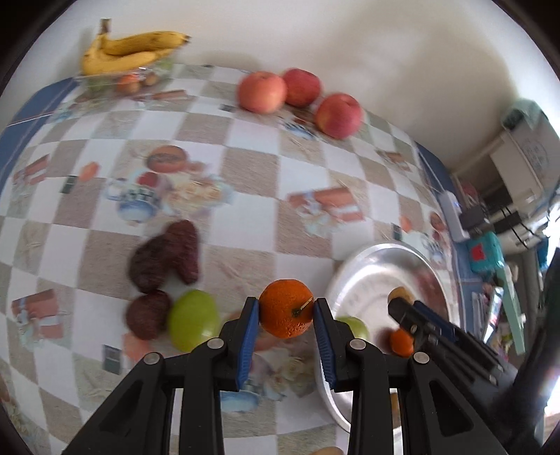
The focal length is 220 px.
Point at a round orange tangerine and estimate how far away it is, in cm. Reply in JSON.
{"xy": [286, 308], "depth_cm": 11.1}
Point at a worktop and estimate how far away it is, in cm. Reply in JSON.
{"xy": [244, 147], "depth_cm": 23.1}
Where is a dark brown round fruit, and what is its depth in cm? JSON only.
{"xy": [147, 315], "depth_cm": 12.5}
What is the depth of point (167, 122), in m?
0.21
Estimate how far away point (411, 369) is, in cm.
6.1
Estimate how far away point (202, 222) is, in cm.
19.0
